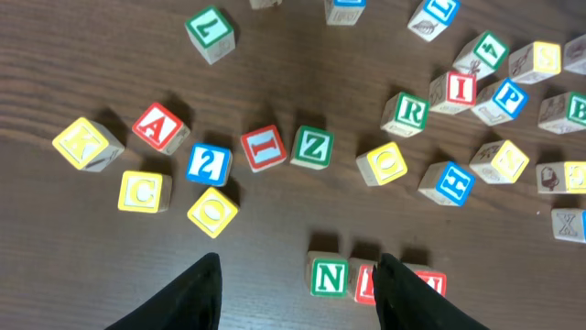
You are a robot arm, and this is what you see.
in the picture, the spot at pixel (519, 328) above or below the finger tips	below
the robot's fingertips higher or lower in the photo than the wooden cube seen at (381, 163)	lower
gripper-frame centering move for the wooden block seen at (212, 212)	left: 0.064 m; down: 0.063 m
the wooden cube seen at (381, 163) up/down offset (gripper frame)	down: 0.039 m
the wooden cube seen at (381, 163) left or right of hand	right
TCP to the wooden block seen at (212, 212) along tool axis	0.123 m
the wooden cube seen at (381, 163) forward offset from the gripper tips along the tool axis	0.160 m
